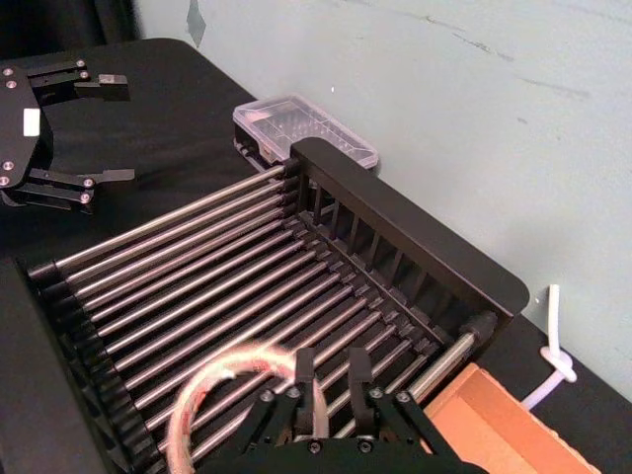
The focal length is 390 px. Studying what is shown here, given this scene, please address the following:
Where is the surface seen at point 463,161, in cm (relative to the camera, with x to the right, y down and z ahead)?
(12.4, -6.9, 33.0)

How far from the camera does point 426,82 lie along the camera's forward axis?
12.84 inches

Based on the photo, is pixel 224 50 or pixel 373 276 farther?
pixel 224 50

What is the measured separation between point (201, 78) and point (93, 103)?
15.7 centimetres

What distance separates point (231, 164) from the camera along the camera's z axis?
1.476 feet

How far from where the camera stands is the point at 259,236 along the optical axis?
0.358m

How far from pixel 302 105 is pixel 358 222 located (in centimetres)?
21.1

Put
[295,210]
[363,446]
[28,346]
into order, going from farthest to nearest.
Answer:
[295,210], [28,346], [363,446]

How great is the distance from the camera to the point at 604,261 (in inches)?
10.68

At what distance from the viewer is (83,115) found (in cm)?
49.7

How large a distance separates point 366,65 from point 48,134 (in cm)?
27.2

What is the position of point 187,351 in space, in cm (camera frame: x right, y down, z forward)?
(-9.2, 7.6, 27.3)

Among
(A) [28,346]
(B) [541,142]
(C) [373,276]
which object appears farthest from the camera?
(C) [373,276]

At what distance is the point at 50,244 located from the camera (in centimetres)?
34.7

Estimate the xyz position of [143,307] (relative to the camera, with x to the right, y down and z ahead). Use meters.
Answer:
(-0.132, 0.049, 0.292)

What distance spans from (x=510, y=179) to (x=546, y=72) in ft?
0.263

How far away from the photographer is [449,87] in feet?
1.021

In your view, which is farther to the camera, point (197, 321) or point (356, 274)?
point (356, 274)

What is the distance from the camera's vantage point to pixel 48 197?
8.93 inches

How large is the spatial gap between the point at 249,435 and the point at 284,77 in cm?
45.1

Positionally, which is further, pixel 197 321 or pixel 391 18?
pixel 391 18

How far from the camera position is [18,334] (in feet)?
0.642

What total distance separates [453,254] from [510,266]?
0.109 metres
